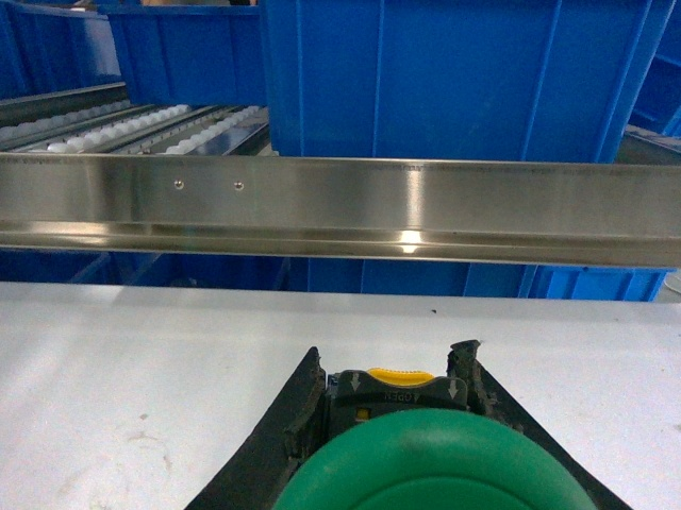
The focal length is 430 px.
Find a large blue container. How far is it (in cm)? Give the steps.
Position in the image: (521, 80)
Edge pixels: (268, 80), (642, 80)
Apparent size = 642 - 268 = 374 px
Real size ≈ 31.0 cm
Distance from the camera = focal length * real size / apparent size = 430 * 31.0 / 374 = 35.6 cm
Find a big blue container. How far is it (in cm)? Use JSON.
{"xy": [187, 55], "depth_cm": 80.0}
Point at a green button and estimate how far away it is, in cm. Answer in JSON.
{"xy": [429, 459], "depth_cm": 6.4}
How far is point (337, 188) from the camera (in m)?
0.379
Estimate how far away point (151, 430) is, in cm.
35.8
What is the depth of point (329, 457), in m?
0.072
